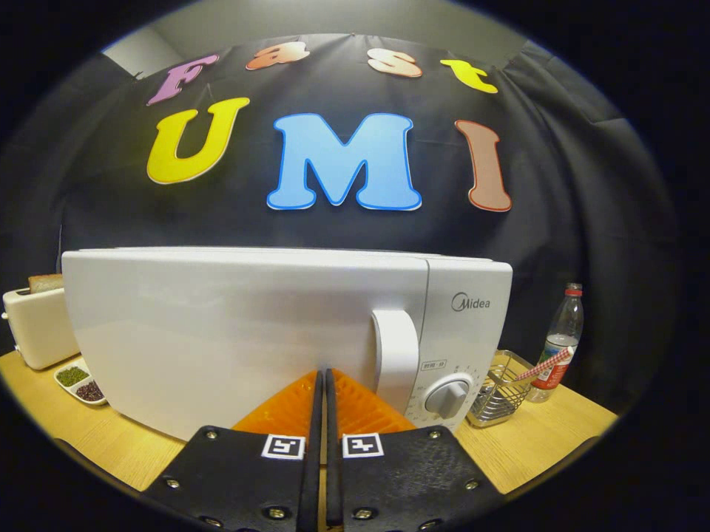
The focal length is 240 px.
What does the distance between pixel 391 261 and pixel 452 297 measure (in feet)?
0.148

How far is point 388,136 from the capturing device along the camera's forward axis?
1.527ft

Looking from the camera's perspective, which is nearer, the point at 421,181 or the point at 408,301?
the point at 408,301

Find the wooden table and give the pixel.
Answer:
(90, 436)

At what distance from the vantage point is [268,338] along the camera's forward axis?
0.404 feet

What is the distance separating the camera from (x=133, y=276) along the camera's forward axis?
10.7 cm

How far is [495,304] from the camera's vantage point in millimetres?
141

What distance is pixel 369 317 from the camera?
5.12 inches

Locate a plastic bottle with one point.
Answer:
(561,340)

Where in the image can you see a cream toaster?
[37, 326]

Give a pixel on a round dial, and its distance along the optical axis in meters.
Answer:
(445, 394), 0.137 meters

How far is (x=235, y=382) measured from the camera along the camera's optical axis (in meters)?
0.122

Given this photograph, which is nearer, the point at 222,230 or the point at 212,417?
the point at 212,417

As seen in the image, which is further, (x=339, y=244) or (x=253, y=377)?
(x=339, y=244)

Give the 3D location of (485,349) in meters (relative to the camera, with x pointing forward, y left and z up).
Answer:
(0.144, -0.094, -0.066)

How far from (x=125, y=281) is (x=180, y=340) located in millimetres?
62

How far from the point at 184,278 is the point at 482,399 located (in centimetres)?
35.6

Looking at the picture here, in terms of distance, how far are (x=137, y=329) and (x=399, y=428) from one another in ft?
0.564

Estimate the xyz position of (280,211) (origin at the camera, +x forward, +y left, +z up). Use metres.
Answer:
(0.460, 0.147, 0.127)

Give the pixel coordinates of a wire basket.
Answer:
[498,399]

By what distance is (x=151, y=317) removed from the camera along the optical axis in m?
0.111

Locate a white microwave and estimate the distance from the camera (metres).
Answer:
(232, 326), 0.119 metres

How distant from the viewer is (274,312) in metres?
0.122
